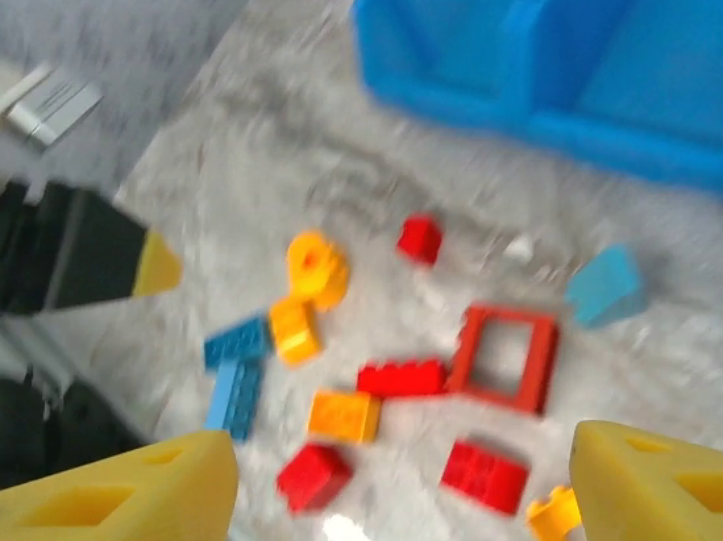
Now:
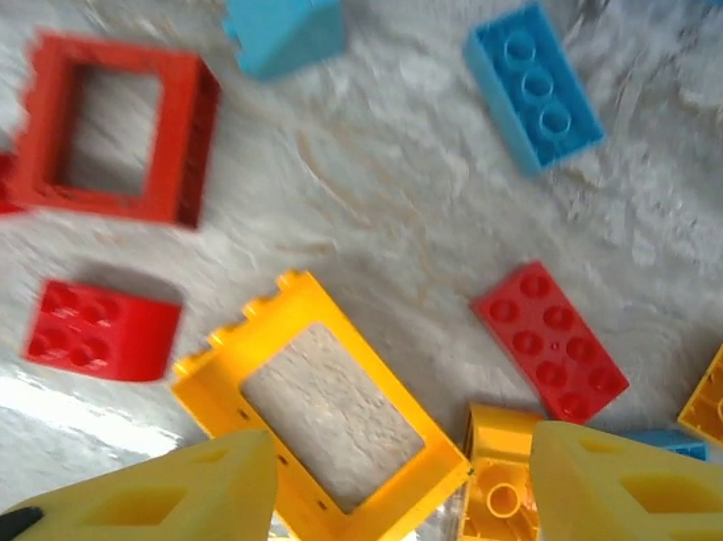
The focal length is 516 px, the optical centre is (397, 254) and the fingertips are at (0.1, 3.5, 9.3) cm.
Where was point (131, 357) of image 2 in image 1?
[497, 495]
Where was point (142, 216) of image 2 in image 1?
[518, 409]
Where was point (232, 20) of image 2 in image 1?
[571, 292]
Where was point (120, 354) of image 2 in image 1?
[491, 492]
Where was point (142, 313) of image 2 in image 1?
[506, 469]
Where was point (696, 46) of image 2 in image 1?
out of view
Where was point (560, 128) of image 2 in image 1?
out of view
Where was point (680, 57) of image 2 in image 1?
out of view
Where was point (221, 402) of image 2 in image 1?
[553, 539]
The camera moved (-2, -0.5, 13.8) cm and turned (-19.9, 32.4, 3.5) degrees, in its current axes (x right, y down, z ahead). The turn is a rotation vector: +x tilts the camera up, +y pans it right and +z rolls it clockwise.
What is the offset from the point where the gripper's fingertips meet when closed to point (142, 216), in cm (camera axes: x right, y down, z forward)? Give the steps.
Same point in image 1: (518, 409)
Lens distortion: small
Corrected for the turn = (518, 409) rotated by (19.9, -32.4, -3.5) degrees = (219, 224)
Disparity in x = 219 - 142 = 77 px
Pixels from centre = 219 - 397 = -178 px
Depth = (focal length · move right - pixels from centre · move ahead) / disparity = (516 · (-2) - (-178) · 13.8) / 77 = (-1032 - (-2456.4)) / 77 = 1424.4 / 77 = 18.5 cm
Right of the camera = (x - centre x) · depth / focal length = (142 - 397) · 18.5 / 516 = -9.1 cm
Down from the camera = (y - centre y) · depth / focal length = (216 - 254) · 18.5 / 516 = -1.4 cm
From the fingertips = (right, down, depth) - fingertips = (-9.1, -1.4, 18.5) - (0.1, 3.5, 9.3) = (-9.2, -4.9, 9.2) cm
Would closing now pinch that exact spot? no
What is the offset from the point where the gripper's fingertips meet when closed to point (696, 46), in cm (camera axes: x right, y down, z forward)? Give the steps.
Same point in image 1: out of view, so can't triangulate
Estimated depth ≈ 23.6 cm
Right of the camera ≈ 13.9 cm
Down from the camera ≈ -9.6 cm
From the fingertips = (right, down, depth) - fingertips = (13.9, -9.6, 23.6) - (0.1, 3.5, 9.3) = (13.8, -13.1, 14.3) cm
Would closing now pinch that exact spot? no
